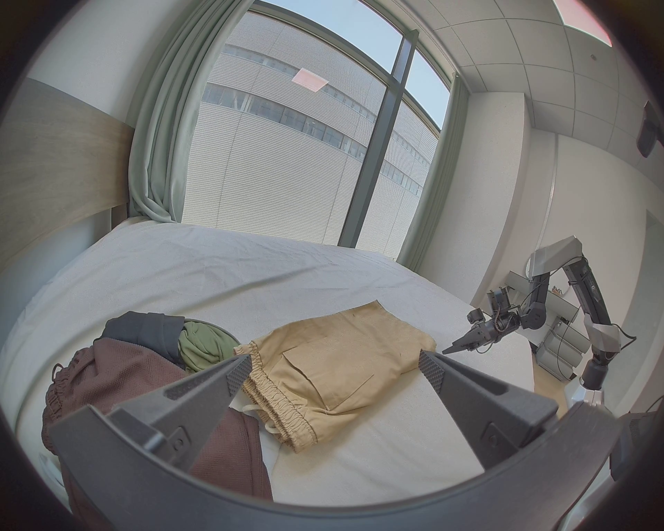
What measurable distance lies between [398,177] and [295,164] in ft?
3.406

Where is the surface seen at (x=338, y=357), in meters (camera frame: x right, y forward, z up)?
(0.012, 0.310, -0.170)

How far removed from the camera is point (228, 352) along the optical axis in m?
0.241

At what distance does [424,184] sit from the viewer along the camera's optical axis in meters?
1.724

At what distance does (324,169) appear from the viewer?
128.3cm

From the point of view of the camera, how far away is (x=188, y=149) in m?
0.699

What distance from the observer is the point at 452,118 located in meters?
1.469

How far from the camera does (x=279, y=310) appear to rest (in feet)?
1.438

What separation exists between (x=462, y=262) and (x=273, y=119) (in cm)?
223.6

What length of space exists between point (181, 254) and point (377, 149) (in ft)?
5.127

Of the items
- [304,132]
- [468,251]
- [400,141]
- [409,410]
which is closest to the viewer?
[409,410]

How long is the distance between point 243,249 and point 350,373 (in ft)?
2.265

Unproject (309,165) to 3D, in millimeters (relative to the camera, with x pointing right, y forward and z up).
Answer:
(-164, 1201, 733)

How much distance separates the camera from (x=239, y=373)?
0.076m

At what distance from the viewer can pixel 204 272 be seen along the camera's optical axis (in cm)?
47.2

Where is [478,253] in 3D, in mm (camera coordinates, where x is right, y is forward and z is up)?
(1609, 1626, 129)

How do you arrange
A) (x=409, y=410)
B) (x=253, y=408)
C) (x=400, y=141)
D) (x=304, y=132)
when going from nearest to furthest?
(x=253, y=408) < (x=409, y=410) < (x=304, y=132) < (x=400, y=141)

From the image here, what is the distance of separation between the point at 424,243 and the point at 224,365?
2.275 meters

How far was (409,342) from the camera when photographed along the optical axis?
0.417 m

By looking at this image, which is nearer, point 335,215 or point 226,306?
point 226,306

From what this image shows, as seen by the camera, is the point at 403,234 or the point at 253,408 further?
the point at 403,234

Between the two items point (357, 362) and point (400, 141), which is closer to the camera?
point (357, 362)

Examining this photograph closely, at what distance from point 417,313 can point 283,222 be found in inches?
41.97
